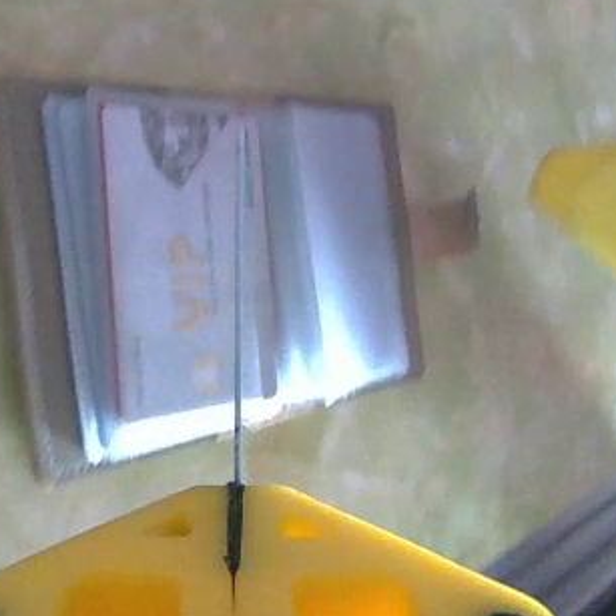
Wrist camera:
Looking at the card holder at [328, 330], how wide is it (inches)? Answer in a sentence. Edge to edge, the card holder at [328, 330] spans 3.9 in.
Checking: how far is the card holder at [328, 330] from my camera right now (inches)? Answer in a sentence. Relative to the camera, the card holder at [328, 330] sits at a depth of 10.2 in.
